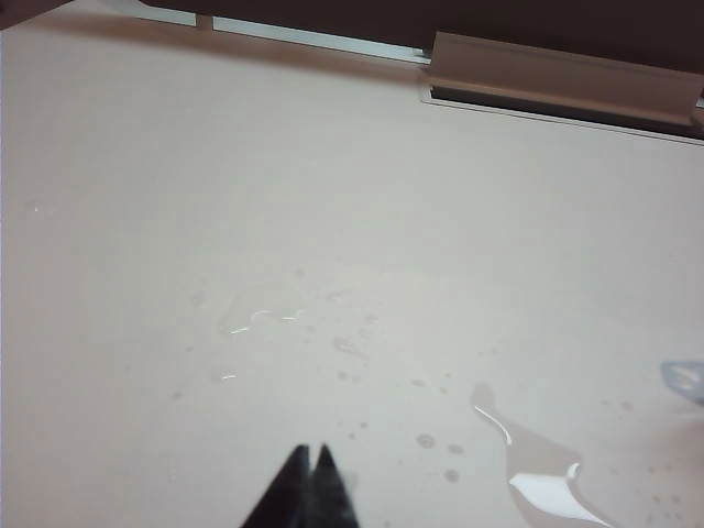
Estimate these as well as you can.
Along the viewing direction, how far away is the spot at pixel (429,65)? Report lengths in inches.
around 28.1 inches
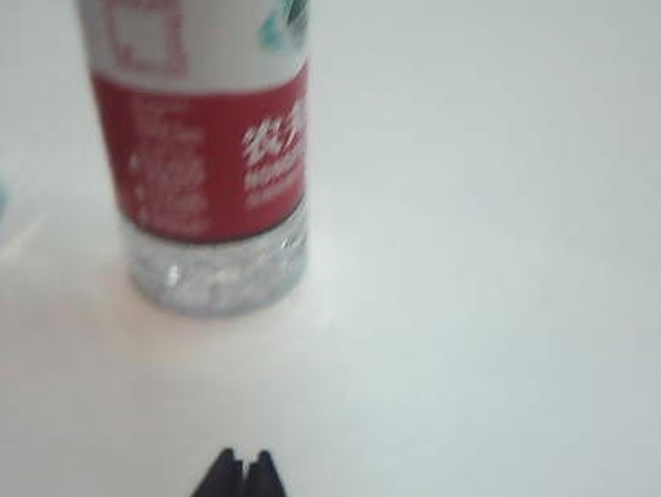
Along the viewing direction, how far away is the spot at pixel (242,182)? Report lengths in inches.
around 8.1 inches
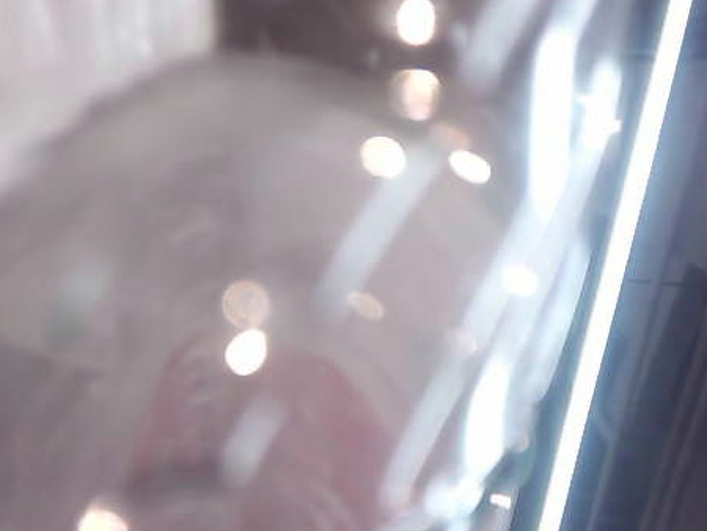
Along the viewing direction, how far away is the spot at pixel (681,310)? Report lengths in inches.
around 128.7 inches
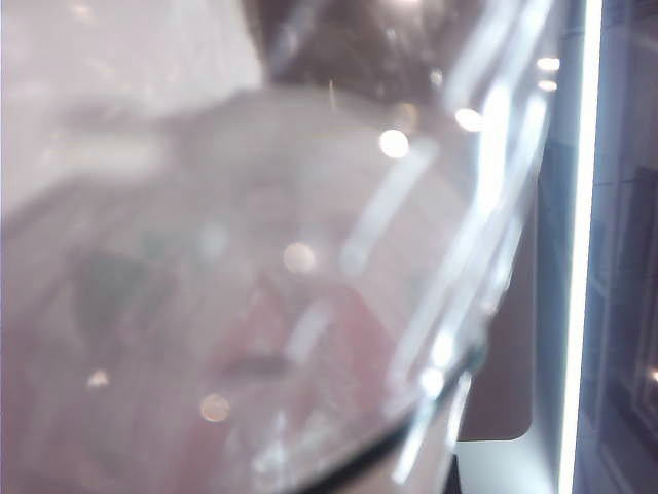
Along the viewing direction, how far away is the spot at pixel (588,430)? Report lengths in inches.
around 124.6 inches
